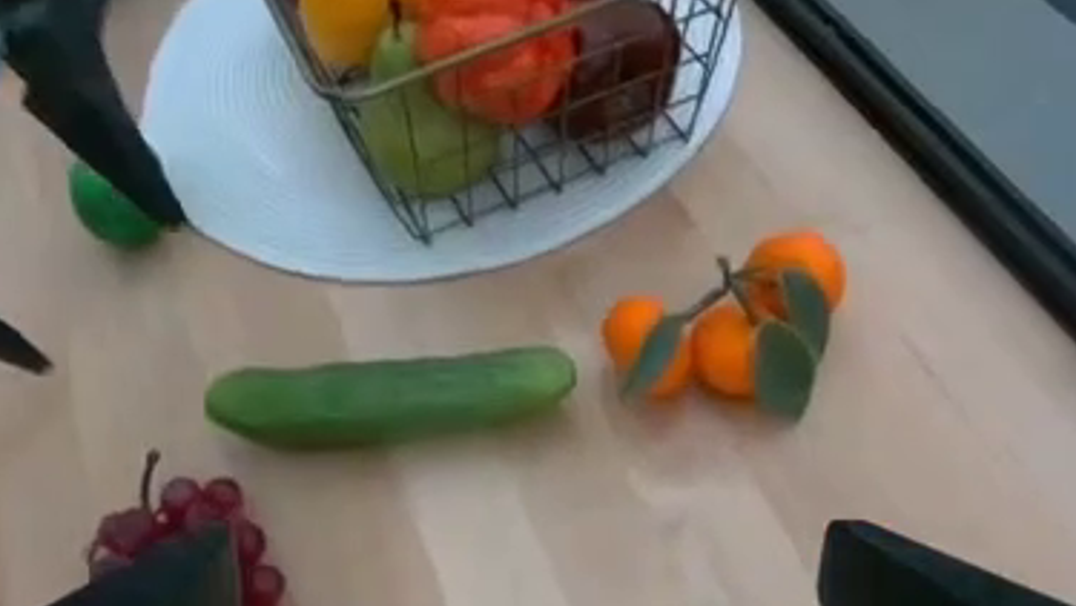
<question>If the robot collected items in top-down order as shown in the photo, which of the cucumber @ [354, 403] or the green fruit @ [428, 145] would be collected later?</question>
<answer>The cucumber.</answer>
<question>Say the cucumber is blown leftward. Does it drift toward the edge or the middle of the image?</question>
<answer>The edge.</answer>
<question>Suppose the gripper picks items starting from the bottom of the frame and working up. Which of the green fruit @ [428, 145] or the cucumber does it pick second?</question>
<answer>The green fruit.</answer>
